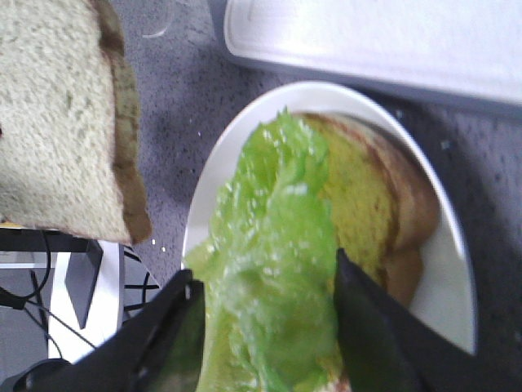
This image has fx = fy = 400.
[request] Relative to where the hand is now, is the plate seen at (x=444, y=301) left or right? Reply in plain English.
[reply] I'm going with right.
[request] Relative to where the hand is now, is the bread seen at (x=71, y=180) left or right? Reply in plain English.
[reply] I'm going with left.
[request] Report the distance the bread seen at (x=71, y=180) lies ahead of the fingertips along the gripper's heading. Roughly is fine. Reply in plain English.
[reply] Estimated 4 in.
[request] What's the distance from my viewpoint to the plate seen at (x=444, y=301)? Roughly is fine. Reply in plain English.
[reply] It's 5 in away.
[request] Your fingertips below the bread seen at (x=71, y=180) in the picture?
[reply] Yes.
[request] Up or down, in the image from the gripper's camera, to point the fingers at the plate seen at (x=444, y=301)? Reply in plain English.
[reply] Down, in its own frame.
